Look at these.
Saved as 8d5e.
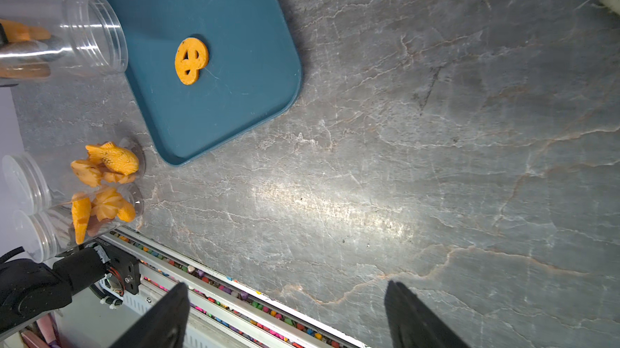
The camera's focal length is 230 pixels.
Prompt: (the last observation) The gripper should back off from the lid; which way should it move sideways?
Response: Right

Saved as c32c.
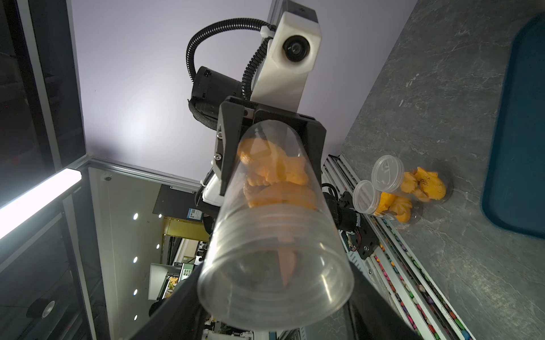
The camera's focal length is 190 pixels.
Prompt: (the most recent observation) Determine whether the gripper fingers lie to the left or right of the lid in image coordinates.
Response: Left

